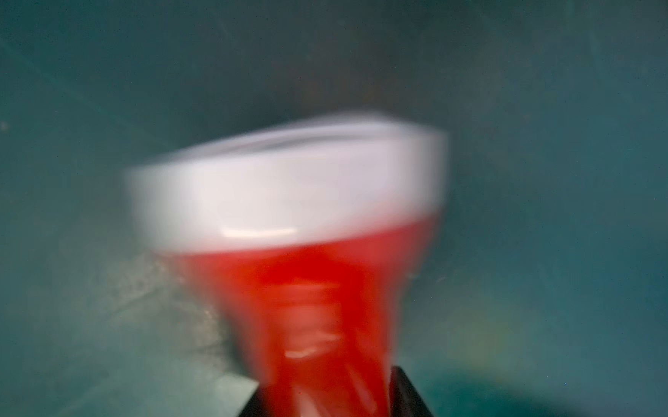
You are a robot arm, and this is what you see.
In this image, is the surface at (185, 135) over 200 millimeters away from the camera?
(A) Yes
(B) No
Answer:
B
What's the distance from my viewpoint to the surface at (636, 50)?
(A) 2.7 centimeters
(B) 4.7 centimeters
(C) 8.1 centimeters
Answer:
C
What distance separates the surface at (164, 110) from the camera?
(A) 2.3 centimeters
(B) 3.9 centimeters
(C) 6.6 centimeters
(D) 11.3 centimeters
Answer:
C
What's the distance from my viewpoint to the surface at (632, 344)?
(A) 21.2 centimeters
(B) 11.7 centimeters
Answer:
B
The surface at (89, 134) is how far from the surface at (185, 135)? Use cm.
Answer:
2.3 centimeters
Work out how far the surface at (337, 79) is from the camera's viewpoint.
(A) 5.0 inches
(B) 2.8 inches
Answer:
B
